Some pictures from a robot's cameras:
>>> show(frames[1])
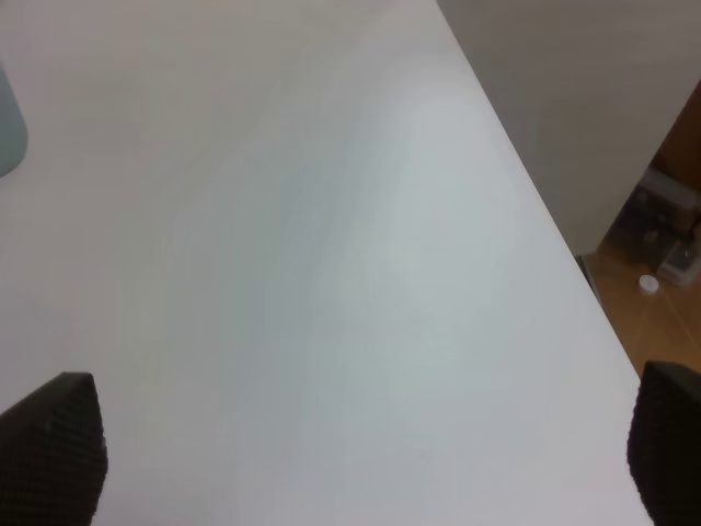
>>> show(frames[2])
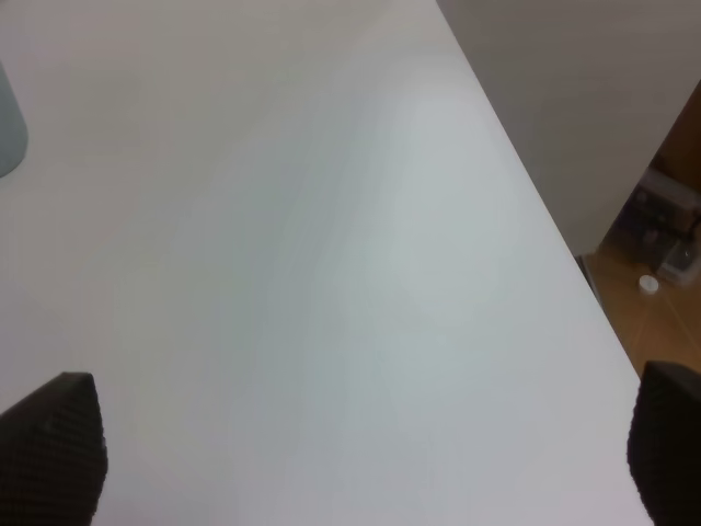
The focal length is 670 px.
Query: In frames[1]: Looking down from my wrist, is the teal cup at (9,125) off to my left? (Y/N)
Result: Y
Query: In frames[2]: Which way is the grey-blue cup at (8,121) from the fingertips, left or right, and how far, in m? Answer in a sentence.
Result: Lining my fingers up with the grey-blue cup at (8,121) takes a sideways move of 0.218 metres to the left.
